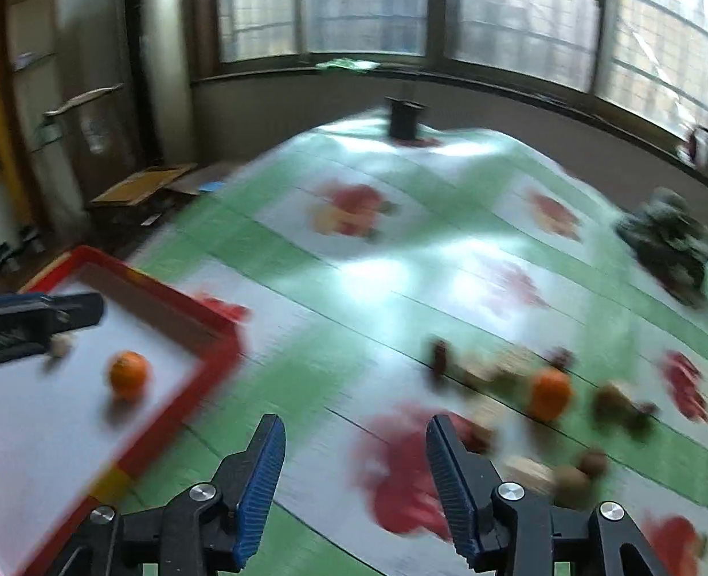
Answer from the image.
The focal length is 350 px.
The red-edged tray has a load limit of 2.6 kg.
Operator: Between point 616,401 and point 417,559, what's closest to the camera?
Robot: Point 417,559.
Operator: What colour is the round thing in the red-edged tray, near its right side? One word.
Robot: Orange
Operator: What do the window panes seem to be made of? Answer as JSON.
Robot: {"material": "glass"}
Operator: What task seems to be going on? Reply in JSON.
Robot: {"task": "picking up small items from the table and putting them in the tray"}
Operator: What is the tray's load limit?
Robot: The tray's load limit is 2.6 kg.
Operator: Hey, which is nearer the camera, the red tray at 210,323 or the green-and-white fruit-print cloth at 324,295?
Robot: The red tray.
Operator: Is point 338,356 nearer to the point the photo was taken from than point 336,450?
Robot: No.
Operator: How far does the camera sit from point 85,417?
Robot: 18.6 centimeters.
